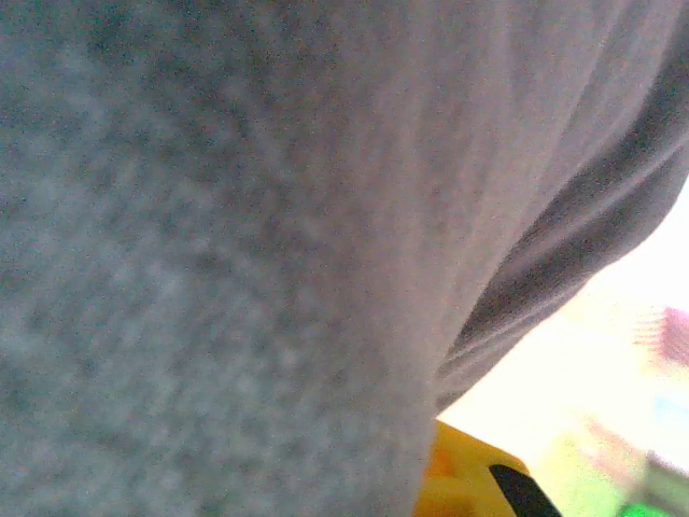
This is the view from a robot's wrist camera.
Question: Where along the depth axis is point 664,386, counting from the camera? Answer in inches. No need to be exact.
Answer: 17 in

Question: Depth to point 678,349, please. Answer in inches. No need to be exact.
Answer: 15 in

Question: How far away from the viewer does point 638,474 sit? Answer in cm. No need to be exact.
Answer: 53 cm

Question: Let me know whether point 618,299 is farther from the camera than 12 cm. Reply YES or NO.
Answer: YES

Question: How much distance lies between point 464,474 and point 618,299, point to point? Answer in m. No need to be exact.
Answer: 0.24 m

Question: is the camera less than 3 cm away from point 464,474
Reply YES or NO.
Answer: NO

